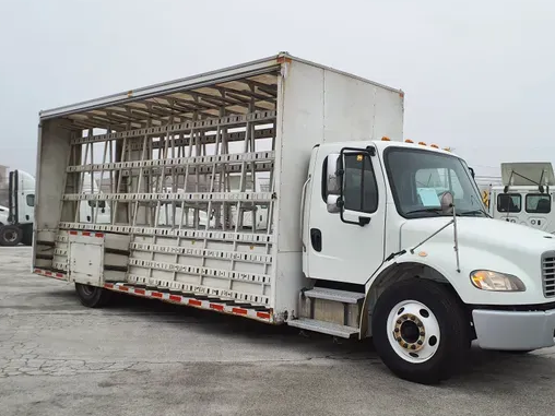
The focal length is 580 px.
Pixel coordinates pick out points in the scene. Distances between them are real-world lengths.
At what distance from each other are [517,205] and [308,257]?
10180 millimetres

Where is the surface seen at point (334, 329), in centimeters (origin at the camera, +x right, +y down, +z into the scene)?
(61, 129, 610)

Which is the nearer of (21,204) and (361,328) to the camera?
(361,328)

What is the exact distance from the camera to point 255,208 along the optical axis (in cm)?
753

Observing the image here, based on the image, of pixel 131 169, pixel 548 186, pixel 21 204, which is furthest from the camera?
pixel 21 204

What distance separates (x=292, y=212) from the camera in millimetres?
6646

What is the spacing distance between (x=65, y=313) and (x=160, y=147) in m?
3.05

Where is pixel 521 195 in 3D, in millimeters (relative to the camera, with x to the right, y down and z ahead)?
(6355, -314, 14799)

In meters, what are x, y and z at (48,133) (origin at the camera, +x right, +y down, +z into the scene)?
(-4.13, -1.34, 10.56)

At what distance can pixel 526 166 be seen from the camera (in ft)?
48.8

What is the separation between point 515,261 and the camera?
502 centimetres

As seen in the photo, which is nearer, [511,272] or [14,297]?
[511,272]

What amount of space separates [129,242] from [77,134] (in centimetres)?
310

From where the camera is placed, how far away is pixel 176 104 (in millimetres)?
8877

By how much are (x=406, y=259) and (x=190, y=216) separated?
3.85m

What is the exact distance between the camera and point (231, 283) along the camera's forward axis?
23.3ft

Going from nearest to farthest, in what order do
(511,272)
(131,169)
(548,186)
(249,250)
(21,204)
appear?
(511,272) → (249,250) → (131,169) → (548,186) → (21,204)

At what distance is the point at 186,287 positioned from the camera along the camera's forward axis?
7.79 meters

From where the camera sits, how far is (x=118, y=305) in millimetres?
9924

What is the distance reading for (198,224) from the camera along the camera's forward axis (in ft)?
27.1

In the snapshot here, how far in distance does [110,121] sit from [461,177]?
6.28 meters

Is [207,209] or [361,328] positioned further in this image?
[207,209]

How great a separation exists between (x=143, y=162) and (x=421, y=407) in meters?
5.98
